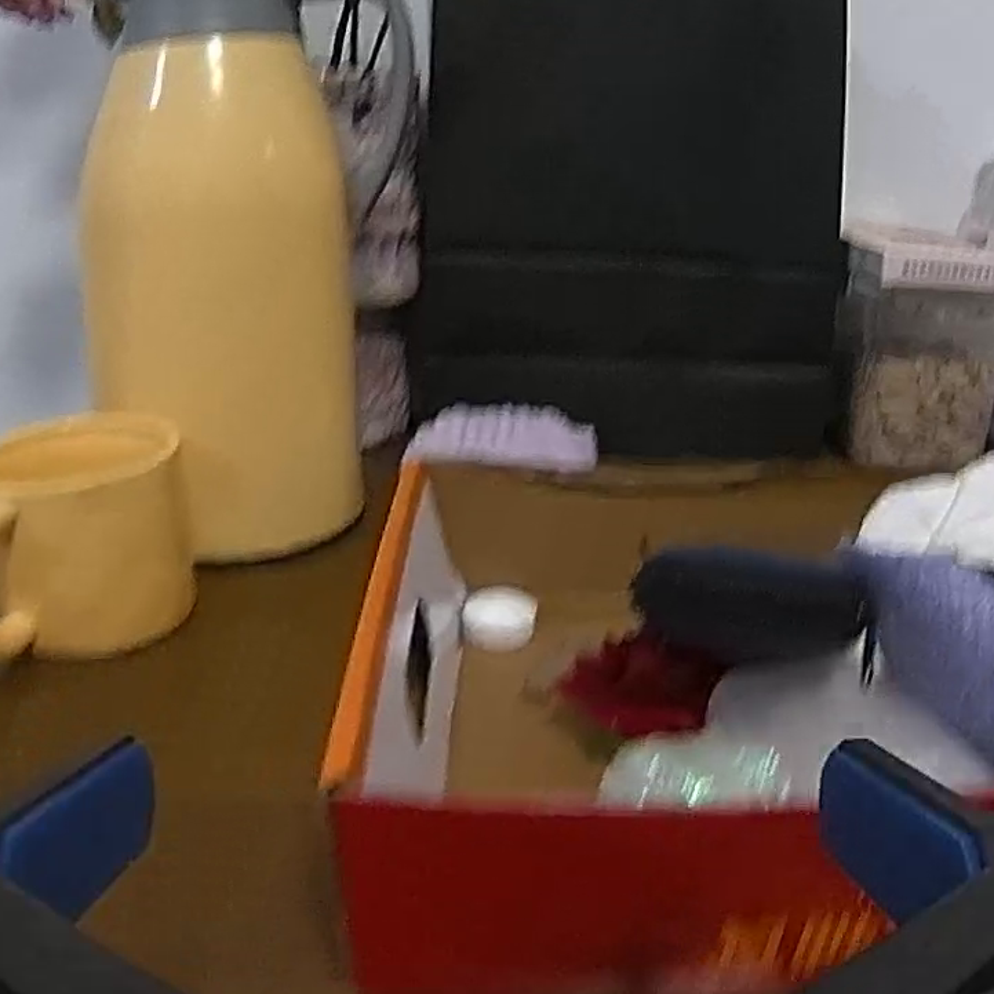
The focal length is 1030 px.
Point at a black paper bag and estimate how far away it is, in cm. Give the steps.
Location: (634, 200)
Edge pixels: (418, 191), (841, 212)
Size in the image = sqrt((841 - 418)^2 + (212 - 191)^2) = 424 px
Real size ≈ 25.8 cm
Distance from the camera = focal length * real size / size in the image = 1030 * 25.8 / 424 = 62.7 cm
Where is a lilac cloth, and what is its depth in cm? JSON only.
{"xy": [993, 676], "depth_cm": 26.5}
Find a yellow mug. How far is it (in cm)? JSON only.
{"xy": [76, 538], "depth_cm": 38.5}
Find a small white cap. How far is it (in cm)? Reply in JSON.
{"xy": [499, 616], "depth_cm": 42.1}
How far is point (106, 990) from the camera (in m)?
0.064
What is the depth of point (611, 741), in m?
0.351
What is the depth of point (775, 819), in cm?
20.6
